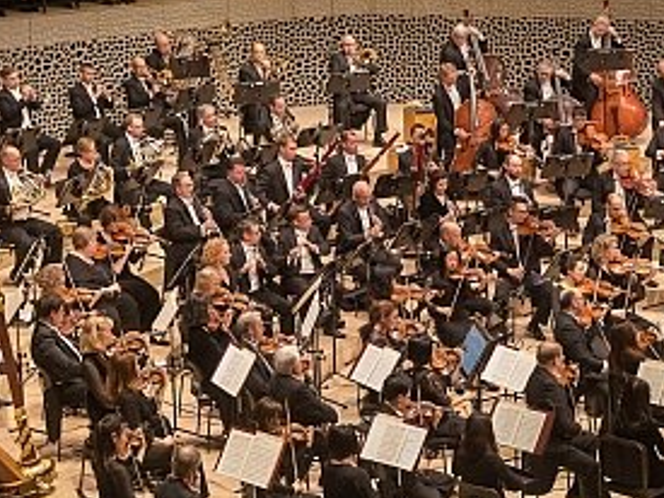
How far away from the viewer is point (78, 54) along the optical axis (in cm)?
2346

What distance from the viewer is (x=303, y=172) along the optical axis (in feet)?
61.6

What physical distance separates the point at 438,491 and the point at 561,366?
4.23 ft

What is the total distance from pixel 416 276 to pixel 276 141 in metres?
3.27

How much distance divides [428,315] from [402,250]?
971 millimetres

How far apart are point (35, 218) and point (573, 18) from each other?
8.82m

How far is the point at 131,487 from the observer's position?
11.6m

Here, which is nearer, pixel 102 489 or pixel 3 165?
pixel 102 489

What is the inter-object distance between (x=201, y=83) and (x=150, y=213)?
7.74 ft

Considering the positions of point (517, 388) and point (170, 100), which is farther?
point (170, 100)

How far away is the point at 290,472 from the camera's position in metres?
12.8

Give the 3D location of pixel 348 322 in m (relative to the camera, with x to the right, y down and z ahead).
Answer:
(0.14, 0.61, 17.61)

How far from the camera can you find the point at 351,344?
677 inches

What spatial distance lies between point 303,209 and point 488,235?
1535 mm

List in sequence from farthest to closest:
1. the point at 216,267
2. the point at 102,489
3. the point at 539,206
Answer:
the point at 539,206, the point at 216,267, the point at 102,489

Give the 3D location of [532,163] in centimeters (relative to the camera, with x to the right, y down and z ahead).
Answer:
(180, -77, 1914)

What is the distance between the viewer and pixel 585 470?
1354cm

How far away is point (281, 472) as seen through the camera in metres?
12.9

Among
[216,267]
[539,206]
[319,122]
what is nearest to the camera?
[216,267]

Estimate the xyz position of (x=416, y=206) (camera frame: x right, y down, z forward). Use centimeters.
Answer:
(71, -36, 1799)

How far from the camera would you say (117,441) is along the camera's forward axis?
11.7 meters

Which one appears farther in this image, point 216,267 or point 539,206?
point 539,206

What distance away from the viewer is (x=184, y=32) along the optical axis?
23782mm
